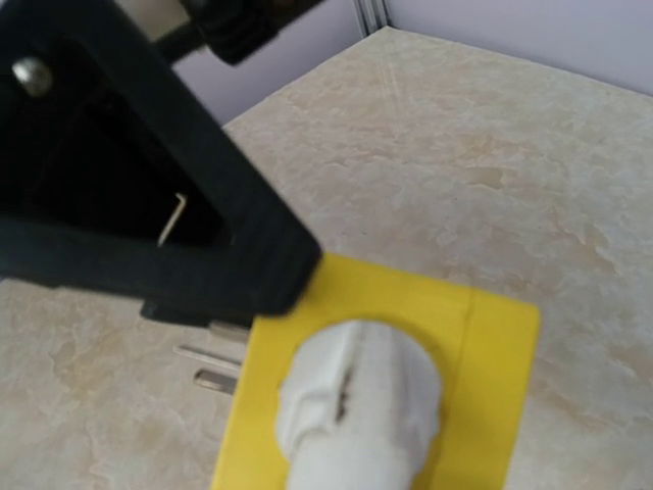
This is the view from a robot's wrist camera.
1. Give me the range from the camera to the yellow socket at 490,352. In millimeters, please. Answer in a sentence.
It's 102mm away.
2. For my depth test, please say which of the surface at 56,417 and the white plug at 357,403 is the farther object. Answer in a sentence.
That's the surface at 56,417.
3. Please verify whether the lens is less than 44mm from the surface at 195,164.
no
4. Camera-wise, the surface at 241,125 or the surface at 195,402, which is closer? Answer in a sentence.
That would be the surface at 195,402.
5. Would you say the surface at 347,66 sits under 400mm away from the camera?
no
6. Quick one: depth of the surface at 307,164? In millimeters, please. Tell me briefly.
524mm.
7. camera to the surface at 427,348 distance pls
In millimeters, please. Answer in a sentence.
It's roughly 102mm from the lens.
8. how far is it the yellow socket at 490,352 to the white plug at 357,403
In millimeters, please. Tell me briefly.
35mm
